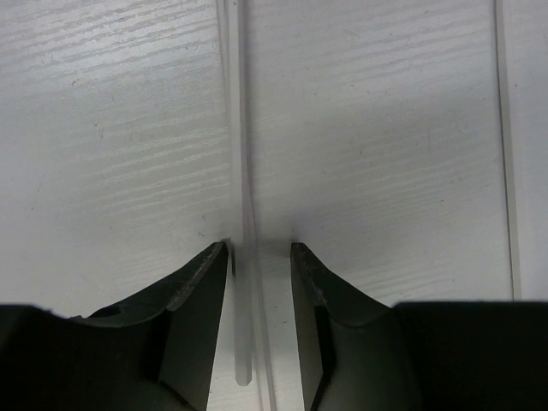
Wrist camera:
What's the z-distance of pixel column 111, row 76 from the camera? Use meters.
0.124

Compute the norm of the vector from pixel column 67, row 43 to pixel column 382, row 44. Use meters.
0.115

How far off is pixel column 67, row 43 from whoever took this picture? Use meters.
0.120

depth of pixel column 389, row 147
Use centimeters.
13.5

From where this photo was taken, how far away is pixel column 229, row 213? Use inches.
5.6

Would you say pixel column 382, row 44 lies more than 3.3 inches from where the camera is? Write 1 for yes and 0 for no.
1

